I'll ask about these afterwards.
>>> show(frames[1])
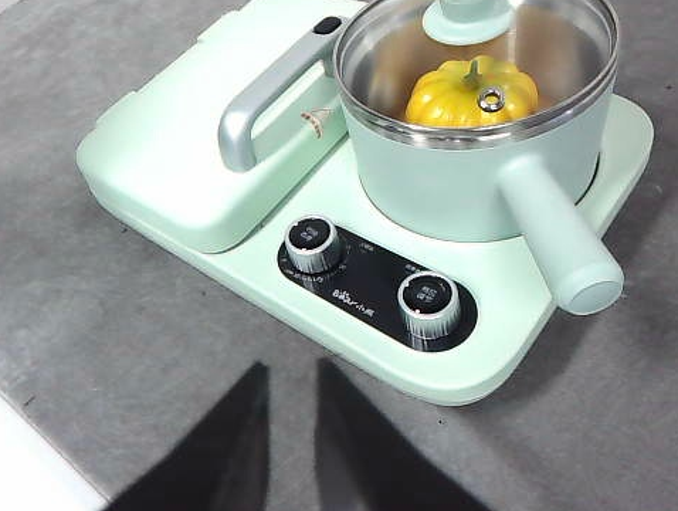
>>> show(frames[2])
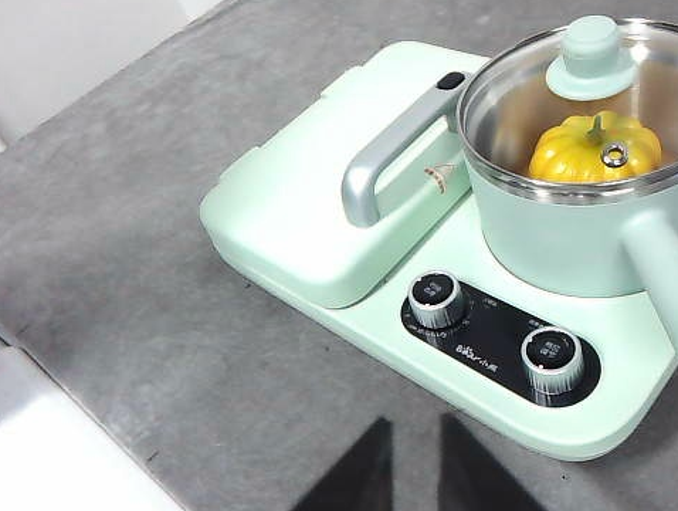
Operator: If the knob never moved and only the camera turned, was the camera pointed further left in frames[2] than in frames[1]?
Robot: yes
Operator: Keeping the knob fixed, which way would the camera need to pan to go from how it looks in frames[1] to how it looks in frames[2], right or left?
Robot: left
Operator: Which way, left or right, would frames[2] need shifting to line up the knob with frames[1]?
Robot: left
